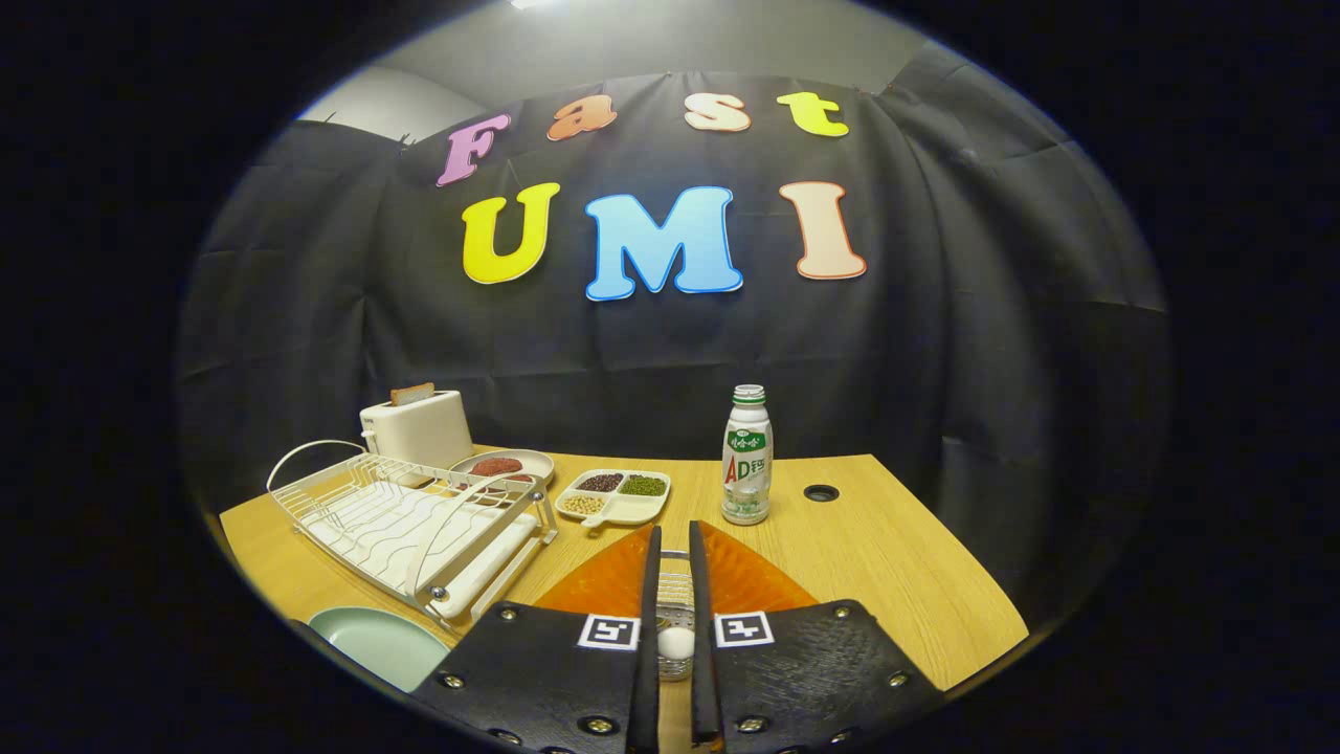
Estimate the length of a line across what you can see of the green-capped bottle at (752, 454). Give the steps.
Real size ~ 6.0 cm
Edges: (722, 454), (773, 455)
Size in the image = sqrt((773 - 722)**2 + (455 - 454)**2) = 51 px
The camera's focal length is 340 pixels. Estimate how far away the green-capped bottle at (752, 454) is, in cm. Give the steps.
Distance from the camera = focal length * real size / size in the image = 340 * 6.0 / 51 = 40.0 cm
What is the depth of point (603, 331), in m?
0.737
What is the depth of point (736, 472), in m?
0.393
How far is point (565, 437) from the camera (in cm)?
77.8
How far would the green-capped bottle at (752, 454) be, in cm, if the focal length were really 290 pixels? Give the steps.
Distance from the camera = focal length * real size / size in the image = 290 * 6.0 / 51 = 34.1 cm
